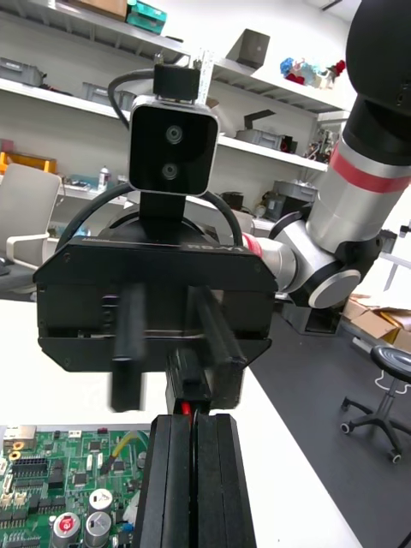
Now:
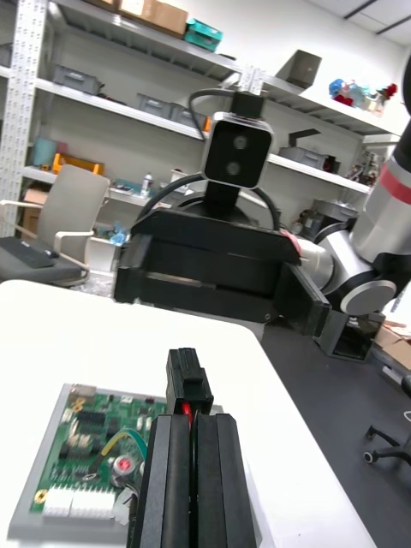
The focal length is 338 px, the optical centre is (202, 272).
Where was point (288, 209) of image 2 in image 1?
[251, 192]
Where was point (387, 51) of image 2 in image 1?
[334, 27]
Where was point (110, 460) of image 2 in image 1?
[51, 519]
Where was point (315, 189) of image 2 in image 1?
[275, 171]
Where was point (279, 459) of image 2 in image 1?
[253, 461]
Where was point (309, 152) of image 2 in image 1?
[266, 134]
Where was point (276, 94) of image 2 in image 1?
[228, 76]
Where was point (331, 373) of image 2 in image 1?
[305, 351]
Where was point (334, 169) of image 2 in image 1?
[291, 149]
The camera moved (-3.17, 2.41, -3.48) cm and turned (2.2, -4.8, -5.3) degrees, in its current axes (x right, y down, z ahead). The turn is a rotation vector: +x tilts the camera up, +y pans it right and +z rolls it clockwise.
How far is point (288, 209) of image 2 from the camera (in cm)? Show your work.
In image 1: (251, 192)
Lens distortion: small
Corrected for the turn = (251, 192) rotated by (-2.2, 4.8, 5.3) degrees = (286, 211)
Shift in x = 286 - 288 = -2 px, too small to triangulate
Depth by eye: about 319.2 cm
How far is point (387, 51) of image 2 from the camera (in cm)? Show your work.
In image 1: (334, 27)
Lens distortion: too large to triangulate
Depth by eye: about 276.1 cm
